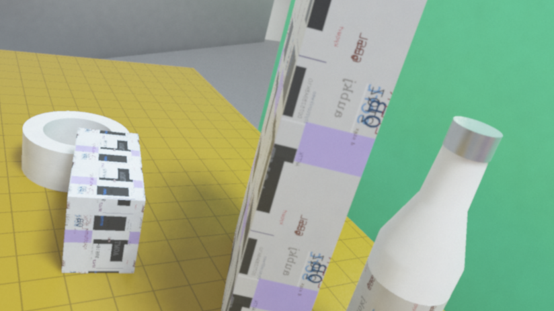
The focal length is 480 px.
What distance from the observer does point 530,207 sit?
2.109ft

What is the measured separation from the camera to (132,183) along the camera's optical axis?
0.420 metres

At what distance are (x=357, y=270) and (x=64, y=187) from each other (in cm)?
33.5

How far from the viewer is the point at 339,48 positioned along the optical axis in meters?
0.246

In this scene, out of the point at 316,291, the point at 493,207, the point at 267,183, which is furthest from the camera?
the point at 493,207

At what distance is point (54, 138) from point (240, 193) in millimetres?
237

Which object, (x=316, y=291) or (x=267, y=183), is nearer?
(x=267, y=183)

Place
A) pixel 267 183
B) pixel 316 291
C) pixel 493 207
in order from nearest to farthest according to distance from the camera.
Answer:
pixel 267 183 → pixel 316 291 → pixel 493 207

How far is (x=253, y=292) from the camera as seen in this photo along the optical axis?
0.312m

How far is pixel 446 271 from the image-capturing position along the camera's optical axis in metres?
0.303

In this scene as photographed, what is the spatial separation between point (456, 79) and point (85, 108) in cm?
57.3

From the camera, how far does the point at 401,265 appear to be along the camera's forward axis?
0.307 metres

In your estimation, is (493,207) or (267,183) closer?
(267,183)

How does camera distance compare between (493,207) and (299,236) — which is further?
(493,207)

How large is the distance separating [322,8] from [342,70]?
0.109 ft

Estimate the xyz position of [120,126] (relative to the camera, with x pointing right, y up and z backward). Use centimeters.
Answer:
(-19.5, 3.6, -59.1)

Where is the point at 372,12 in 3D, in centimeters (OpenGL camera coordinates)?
(4.8, 7.1, -23.8)

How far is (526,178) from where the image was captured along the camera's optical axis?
0.647 meters

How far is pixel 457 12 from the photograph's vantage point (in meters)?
0.736

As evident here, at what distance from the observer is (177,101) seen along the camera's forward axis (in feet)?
2.808

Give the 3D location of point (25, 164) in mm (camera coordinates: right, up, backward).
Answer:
(-278, -10, -523)

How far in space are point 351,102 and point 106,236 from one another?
0.847ft

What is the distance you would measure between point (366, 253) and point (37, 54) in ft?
2.341
